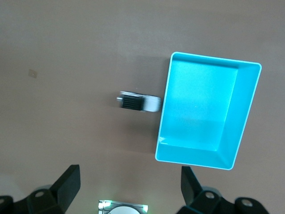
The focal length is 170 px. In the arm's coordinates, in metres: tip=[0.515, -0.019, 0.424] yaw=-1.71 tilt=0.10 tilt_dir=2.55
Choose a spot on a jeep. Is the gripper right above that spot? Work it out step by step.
Jeep: pixel (138, 102)
Spot straight below the gripper: (144, 101)
Gap right in the picture ≈ -0.018 m
Gap up in the picture ≈ -0.003 m
Picture right, in the arm's axes = (cos(yaw), sin(yaw)) = (cos(-1.71), sin(-1.71)) = (-0.139, -0.990)
Picture up, in the arm's axes = (-sin(yaw), cos(yaw)) = (0.990, -0.139)
Move = gap right · picture right + gap up · picture up = -0.018 · (-0.139, -0.990) + (-0.003) · (0.990, -0.139) = (0.000, 0.018) m
Target = tip + move = (0.515, -0.019) + (0.000, 0.018) = (0.515, -0.001) m
Length of the move = √(0.000² + 0.018²) = 0.018 m
Lined up (within 0.02 m)? 0.018 < 0.02, so yes
